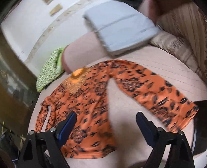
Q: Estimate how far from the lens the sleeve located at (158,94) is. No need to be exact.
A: About 8 inches
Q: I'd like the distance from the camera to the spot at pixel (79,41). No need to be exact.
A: About 25 inches
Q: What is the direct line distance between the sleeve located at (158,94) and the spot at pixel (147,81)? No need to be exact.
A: About 3 inches
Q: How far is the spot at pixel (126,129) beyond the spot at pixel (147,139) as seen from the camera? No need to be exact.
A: About 6 inches
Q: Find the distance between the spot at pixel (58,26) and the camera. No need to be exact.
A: About 27 inches
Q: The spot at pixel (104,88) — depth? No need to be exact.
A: About 14 inches
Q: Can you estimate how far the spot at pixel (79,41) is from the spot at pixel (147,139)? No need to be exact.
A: About 30 inches
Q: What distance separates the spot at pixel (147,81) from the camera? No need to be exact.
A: About 10 inches
